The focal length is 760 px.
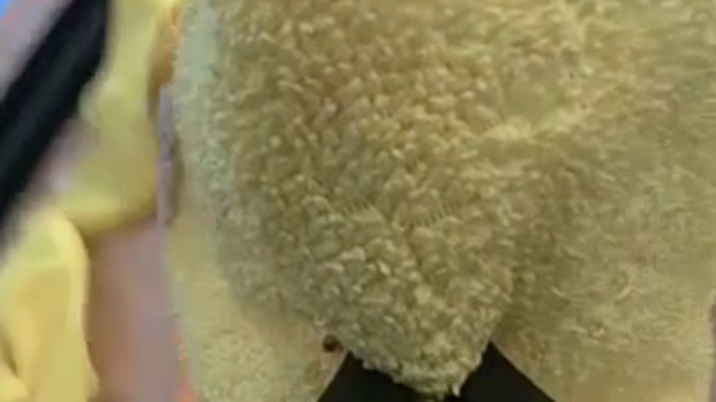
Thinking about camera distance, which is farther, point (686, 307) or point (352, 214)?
point (686, 307)

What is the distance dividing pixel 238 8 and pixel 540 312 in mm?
56

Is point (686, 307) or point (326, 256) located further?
point (686, 307)

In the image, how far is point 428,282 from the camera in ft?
0.296

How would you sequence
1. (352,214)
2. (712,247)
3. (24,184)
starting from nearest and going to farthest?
(352,214) → (712,247) → (24,184)

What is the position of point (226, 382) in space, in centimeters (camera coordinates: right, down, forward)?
(-2.0, 2.7, 11.2)

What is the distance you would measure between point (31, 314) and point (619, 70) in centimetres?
46.4

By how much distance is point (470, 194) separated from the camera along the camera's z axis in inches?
3.59

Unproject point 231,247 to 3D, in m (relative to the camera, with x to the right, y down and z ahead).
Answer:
(-0.017, 0.006, 0.104)

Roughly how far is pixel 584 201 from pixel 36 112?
23.25 inches

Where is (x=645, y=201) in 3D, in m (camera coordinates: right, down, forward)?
(0.040, 0.000, 0.106)

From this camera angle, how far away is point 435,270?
9.0 cm

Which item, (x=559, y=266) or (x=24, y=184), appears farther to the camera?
(x=24, y=184)

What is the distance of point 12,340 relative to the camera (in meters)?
0.474

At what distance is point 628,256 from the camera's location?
4.22 inches

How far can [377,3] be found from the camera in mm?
89

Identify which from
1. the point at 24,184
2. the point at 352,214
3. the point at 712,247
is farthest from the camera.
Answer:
the point at 24,184

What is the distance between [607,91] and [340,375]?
0.164 feet

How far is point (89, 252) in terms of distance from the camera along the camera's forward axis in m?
0.537

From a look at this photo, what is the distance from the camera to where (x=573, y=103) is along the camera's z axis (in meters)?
0.097

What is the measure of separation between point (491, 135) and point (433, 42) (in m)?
0.013

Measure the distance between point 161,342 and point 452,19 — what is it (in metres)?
0.425

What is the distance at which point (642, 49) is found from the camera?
100mm
